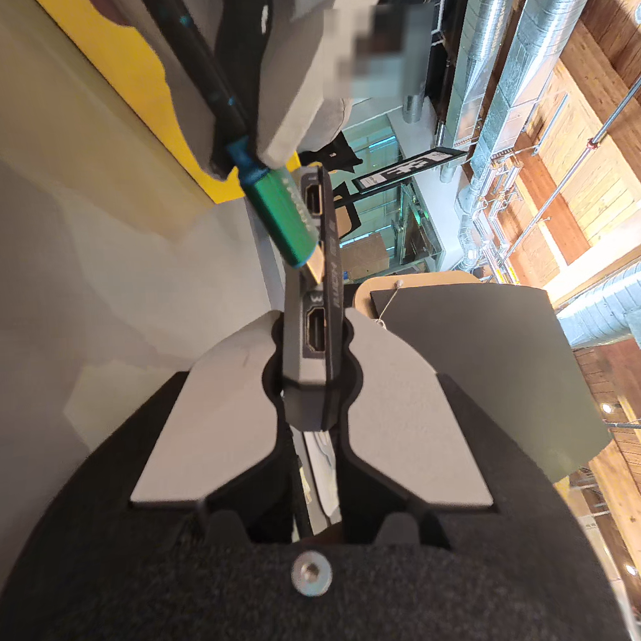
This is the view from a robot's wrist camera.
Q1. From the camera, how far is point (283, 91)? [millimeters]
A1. 76mm

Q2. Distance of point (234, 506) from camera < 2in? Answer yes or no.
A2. no

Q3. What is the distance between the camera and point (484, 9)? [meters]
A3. 3.317m

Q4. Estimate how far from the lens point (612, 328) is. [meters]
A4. 2.623m

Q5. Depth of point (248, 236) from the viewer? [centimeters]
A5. 48.6cm

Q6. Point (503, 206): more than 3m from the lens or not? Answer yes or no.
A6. yes

